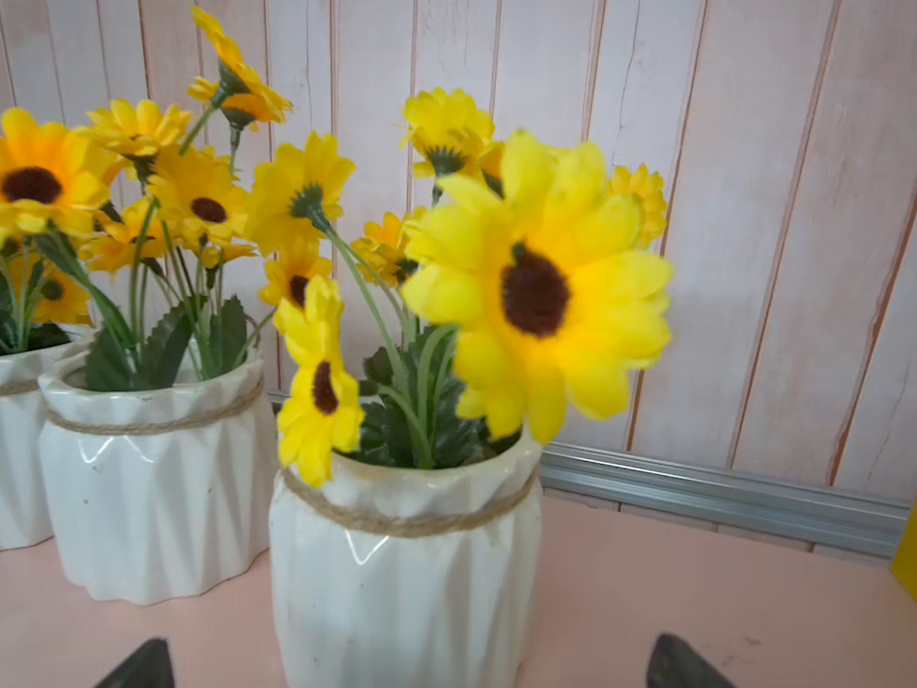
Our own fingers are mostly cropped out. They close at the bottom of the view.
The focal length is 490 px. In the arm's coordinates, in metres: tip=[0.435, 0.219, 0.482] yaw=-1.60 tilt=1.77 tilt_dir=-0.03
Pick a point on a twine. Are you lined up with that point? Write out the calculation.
Twine: pixel (408, 522)
Spot straight below the gripper: (418, 666)
Error right in the image ≈ -0.003 m
Error up in the image ≈ 0.034 m
Image right, in the arm's axes = (cos(yaw), sin(yaw)) = (cos(-1.60), sin(-1.60)) = (-0.029, -1.000)
Image up, in the arm's axes = (-sin(yaw), cos(yaw)) = (1.000, -0.029)
Move = error right * image right + error up * image up = -0.003 * (-0.029, -1.000) + 0.034 * (1.000, -0.029) = (0.034, 0.002) m
Goal = tip + move = (0.435, 0.219) + (0.034, 0.002) = (0.469, 0.221) m
Length of the move = sqrt(0.034^2 + 0.002^2) = 0.034 m
Lined up (within 0.02 m)? 0.034 >= 0.02, so no
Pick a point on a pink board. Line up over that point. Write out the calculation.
Pink board: pixel (726, 638)
Spot straight below the gripper: (418, 666)
Error right in the image ≈ 0.126 m
Error up in the image ≈ 0.088 m
Image right, in the arm's axes = (cos(yaw), sin(yaw)) = (cos(-1.60), sin(-1.60)) = (-0.029, -1.000)
Image up, in the arm's axes = (-sin(yaw), cos(yaw)) = (1.000, -0.029)
Move = error right * image right + error up * image up = 0.126 * (-0.029, -1.000) + 0.088 * (1.000, -0.029) = (0.084, -0.129) m
Goal = tip + move = (0.435, 0.219) + (0.084, -0.129) = (0.519, 0.090) m
Length of the move = sqrt(0.084^2 + (-0.129)^2) = 0.154 m
Lined up already (within 0.02 m)? 0.154 >= 0.02, so no
